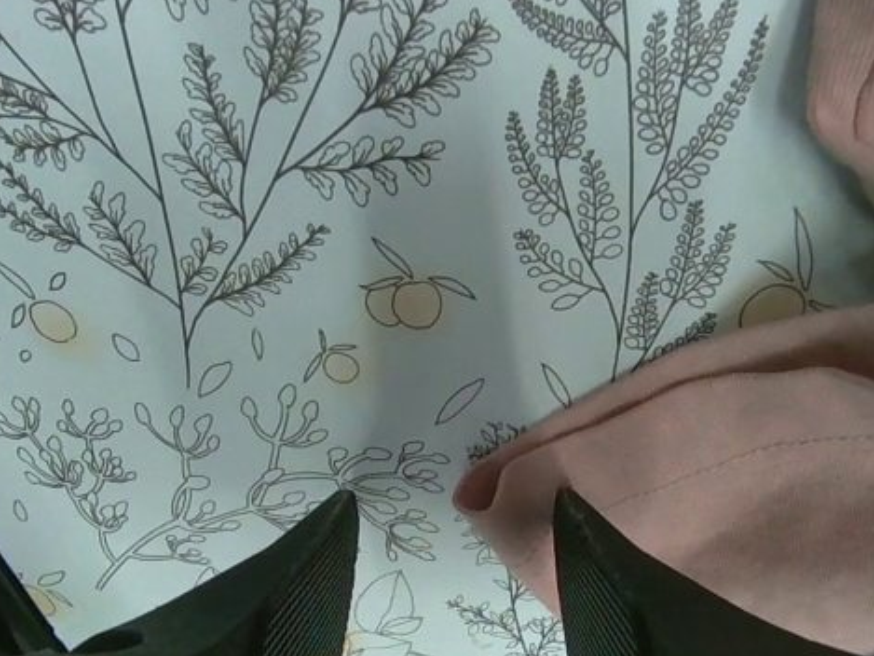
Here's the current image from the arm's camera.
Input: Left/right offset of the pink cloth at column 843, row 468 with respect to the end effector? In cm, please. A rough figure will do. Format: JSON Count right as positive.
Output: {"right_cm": 7}
